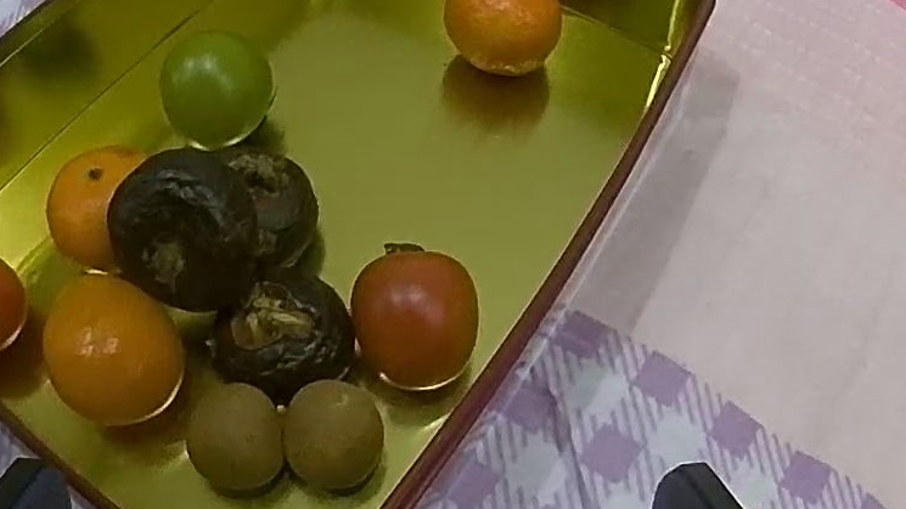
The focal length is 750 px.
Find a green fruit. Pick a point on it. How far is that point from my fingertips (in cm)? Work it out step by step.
Where the fingertips would meet: at (366, 460), depth ~ 12.9 cm
Green fruit: at (215, 89), depth ~ 21.7 cm
Ahead = object depth - fingertip depth = 21.7 - 12.9 = 8.8 cm
Right of the fingertips ~ -4.4 cm
Down from the fingertips ~ -8.6 cm
Distance = sqrt(ahead**2 + right**2 + down**2) = sqrt(8.8**2 + (-4.4)**2 + (-8.6)**2) = 13.1 cm
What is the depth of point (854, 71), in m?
0.258
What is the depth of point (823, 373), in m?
0.189
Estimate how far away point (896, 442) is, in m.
0.175
